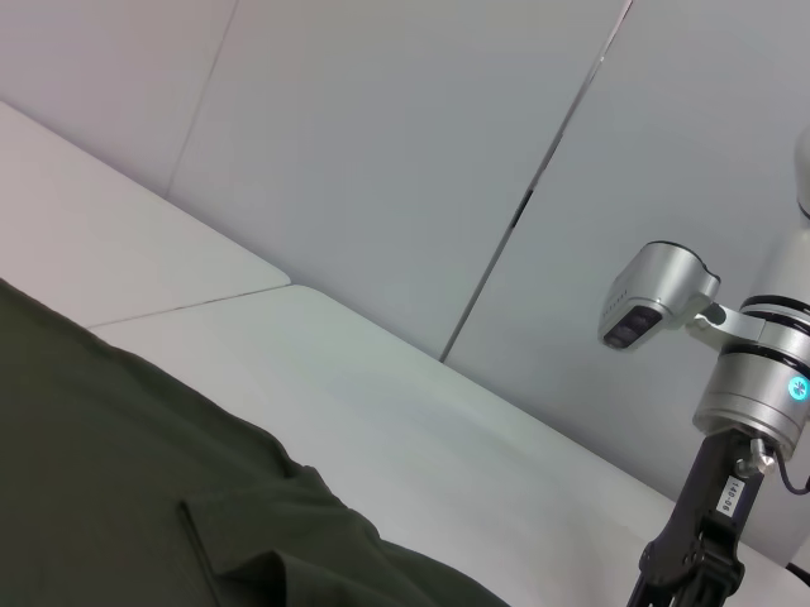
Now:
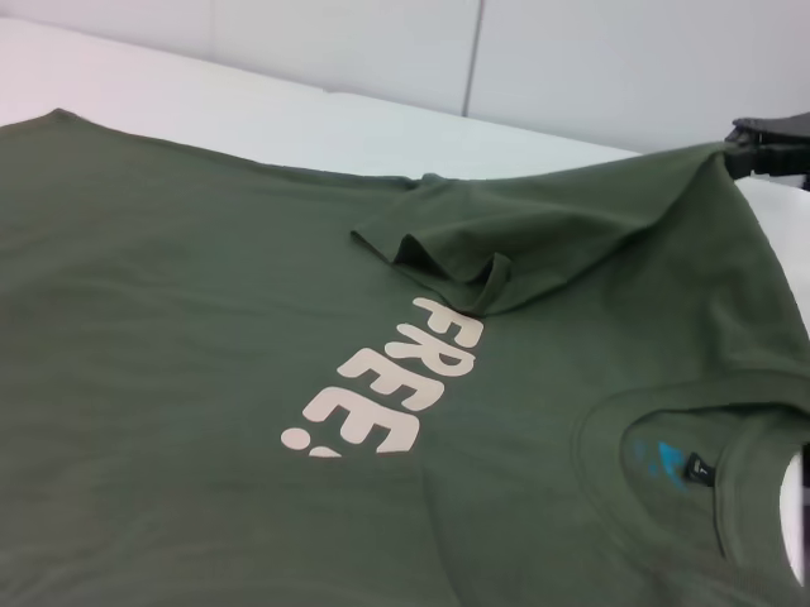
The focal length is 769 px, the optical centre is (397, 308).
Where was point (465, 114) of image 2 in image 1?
[443, 360]
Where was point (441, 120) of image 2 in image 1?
[419, 364]
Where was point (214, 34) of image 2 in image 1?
[182, 172]
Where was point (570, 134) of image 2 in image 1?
[556, 424]
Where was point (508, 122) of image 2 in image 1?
[490, 385]
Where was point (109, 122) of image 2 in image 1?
[18, 272]
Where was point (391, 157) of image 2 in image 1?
[367, 422]
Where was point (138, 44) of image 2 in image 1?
[86, 149]
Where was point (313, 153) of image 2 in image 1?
[273, 393]
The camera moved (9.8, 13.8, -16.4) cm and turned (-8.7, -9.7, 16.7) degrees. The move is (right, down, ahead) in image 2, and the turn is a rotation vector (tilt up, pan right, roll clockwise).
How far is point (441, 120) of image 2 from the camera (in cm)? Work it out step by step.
Match in image 1: (419, 364)
Lens distortion: small
Without the rotation = (419, 364) rotated by (8.7, 9.7, -16.7) degrees = (548, 220)
Disparity in x = 548 − 441 = 107 px
Pixels from centre = 548 − 397 = 151 px
Depth = (focal length × move right − pixels from centre × move ahead) / disparity = (769 × 9.8 − 151 × (-16.4)) / 107 = (7536.2 − (-2476.4)) / 107 = 10012.6 / 107 = 93.6 cm
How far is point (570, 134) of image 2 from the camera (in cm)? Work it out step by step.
Match in image 1: (556, 424)
Lens distortion: small
Without the rotation = (556, 424) rotated by (8.7, 9.7, -16.7) degrees = (706, 238)
Disparity in x = 706 − 570 = 136 px
Pixels from centre = 706 − 397 = 309 px
Depth = (focal length × move right − pixels from centre × move ahead) / disparity = (769 × 9.8 − 309 × (-16.4)) / 136 = (7536.2 − (-5067.6)) / 136 = 12603.8 / 136 = 92.7 cm
